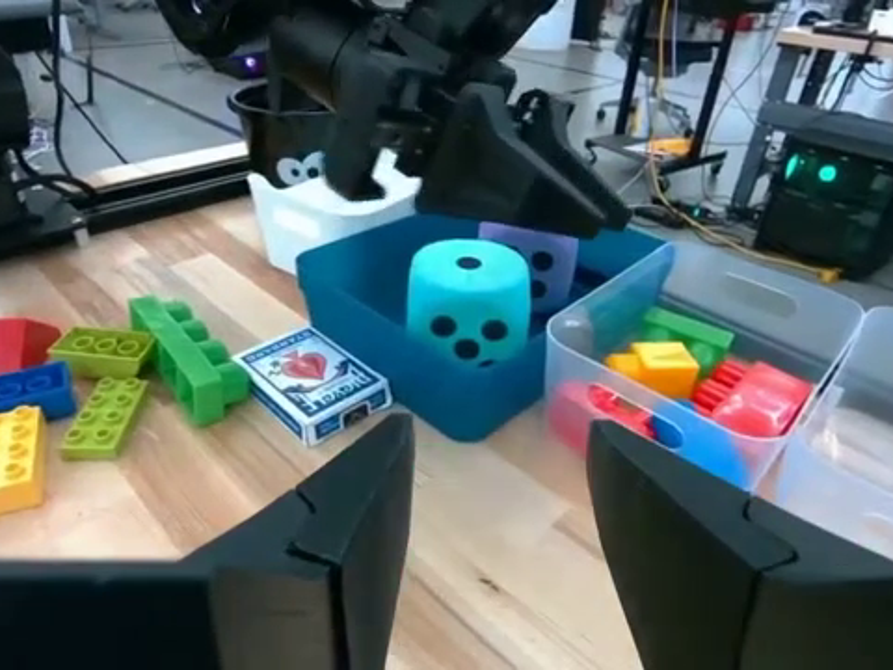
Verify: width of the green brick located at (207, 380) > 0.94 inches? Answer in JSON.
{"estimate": true}

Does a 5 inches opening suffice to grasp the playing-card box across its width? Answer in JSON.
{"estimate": true}

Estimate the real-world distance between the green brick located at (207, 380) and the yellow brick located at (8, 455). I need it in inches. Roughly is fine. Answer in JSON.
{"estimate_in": 4}

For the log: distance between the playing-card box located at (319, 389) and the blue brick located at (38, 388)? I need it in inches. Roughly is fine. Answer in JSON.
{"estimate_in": 7}

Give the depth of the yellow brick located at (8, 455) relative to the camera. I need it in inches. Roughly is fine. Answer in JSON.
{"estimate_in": 13}

